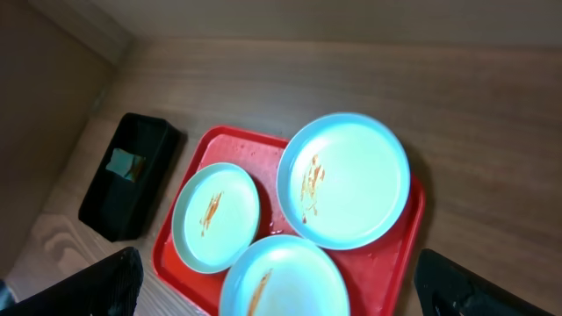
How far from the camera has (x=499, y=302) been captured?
0.06 metres

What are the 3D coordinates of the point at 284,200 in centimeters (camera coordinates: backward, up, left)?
(-42.2, -6.5, -1.0)

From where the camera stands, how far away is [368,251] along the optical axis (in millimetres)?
362

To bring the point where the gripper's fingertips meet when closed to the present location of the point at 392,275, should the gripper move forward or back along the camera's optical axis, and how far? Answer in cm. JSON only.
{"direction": "forward", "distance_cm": 24.6}

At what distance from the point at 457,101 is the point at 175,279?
514 millimetres

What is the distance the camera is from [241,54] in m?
0.60

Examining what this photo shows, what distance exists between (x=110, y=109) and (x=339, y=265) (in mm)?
737

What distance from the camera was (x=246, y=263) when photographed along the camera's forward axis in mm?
418

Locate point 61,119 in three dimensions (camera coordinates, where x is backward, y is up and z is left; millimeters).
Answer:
(-784, 103, 602)

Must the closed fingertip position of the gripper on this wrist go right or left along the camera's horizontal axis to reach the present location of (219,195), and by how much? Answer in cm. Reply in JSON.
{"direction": "left", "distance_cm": 10.2}

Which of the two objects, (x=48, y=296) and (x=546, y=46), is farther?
(x=546, y=46)

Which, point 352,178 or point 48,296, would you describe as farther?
point 352,178

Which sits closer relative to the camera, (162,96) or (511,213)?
(511,213)

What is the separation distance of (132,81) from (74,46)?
0.582ft

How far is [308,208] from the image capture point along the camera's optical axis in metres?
0.41

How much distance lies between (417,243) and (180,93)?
563 millimetres

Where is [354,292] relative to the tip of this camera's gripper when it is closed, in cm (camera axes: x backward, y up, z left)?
(-26.0, -13.5, -9.5)

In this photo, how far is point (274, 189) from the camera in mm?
457

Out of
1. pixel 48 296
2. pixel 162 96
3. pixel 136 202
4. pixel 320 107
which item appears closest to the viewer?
pixel 48 296

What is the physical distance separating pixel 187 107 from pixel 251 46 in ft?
0.63

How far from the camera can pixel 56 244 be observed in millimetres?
696

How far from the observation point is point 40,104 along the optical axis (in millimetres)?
740

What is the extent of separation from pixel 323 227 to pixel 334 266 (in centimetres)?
5.6

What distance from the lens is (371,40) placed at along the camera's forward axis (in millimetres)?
456

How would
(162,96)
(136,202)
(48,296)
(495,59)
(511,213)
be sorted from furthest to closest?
(162,96), (136,202), (495,59), (511,213), (48,296)

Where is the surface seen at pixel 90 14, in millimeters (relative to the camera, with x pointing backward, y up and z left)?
(-771, 390, 513)

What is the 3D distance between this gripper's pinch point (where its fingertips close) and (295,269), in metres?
0.32
